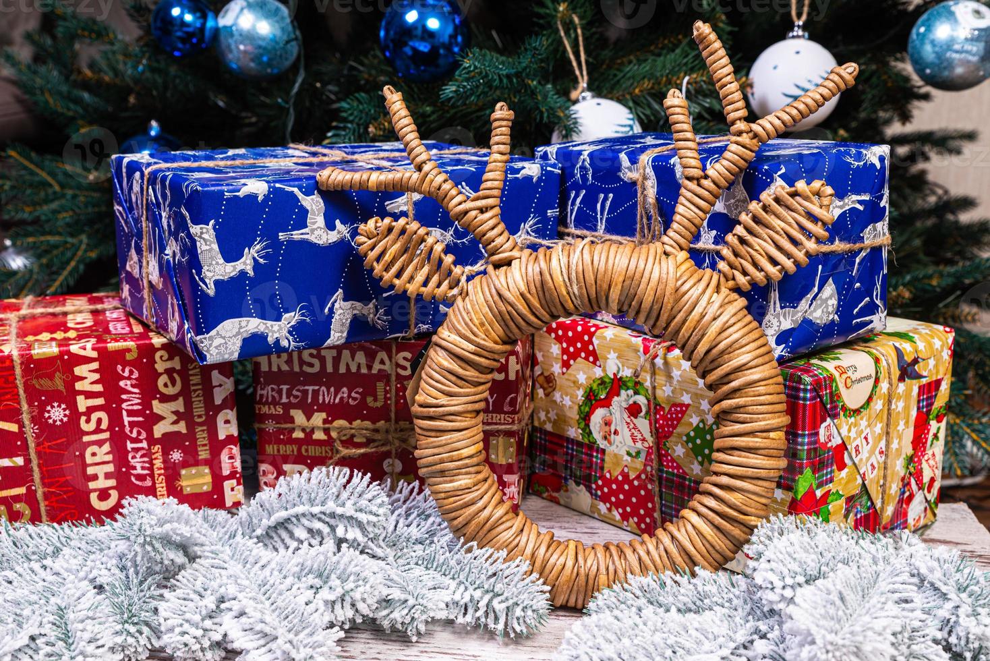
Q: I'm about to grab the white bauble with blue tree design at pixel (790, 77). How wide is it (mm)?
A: Approx. 78 mm.
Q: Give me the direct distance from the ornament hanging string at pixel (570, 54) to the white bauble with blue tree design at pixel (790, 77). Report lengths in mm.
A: Approx. 187 mm.
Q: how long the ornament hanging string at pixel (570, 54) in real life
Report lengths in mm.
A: Approx. 80 mm.
